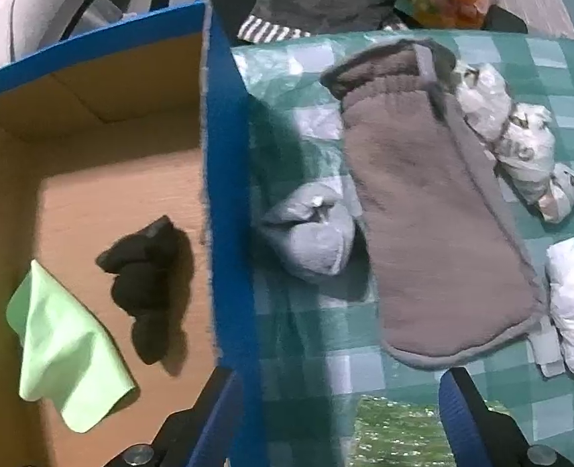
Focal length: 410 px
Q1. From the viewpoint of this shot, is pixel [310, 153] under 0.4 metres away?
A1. Yes.

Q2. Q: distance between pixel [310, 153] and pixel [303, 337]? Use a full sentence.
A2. The distance separating pixel [310, 153] and pixel [303, 337] is roughly 12.8 centimetres.

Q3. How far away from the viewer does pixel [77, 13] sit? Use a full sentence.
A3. From the lens, pixel [77, 13] is about 45.8 centimetres away.

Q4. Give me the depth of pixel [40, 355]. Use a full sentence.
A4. Pixel [40, 355] is at a depth of 25.4 centimetres.

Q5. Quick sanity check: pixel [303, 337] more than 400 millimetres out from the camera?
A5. No.

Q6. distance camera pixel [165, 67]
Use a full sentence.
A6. Pixel [165, 67] has a depth from the camera of 25.4 centimetres.

